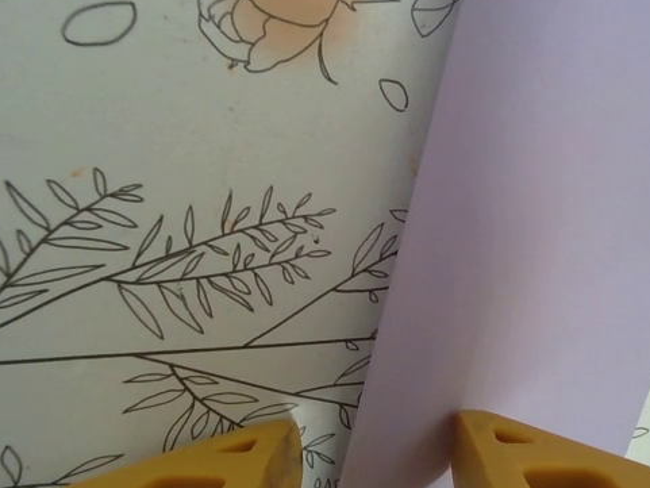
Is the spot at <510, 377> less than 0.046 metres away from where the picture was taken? no
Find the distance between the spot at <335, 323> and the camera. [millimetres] 89 millimetres
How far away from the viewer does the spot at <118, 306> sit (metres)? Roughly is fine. 0.07 metres
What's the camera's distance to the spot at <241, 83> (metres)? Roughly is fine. 0.07 metres
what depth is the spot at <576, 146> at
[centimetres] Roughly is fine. 9 centimetres
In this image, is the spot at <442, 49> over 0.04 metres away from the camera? yes
